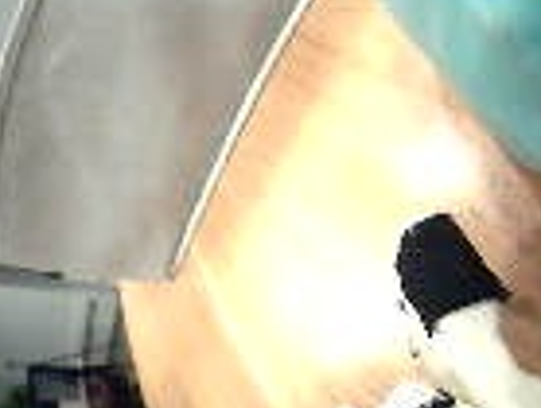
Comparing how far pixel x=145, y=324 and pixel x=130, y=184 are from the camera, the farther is pixel x=145, y=324.
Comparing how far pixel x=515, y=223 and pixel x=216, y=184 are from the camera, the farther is pixel x=216, y=184.
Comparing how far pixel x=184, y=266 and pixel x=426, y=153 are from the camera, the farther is pixel x=184, y=266.
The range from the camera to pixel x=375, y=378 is 97mm.
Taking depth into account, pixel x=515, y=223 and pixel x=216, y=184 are 193mm apart.
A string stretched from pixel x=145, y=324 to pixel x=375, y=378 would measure 283mm.
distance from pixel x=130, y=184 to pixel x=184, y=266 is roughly 85mm
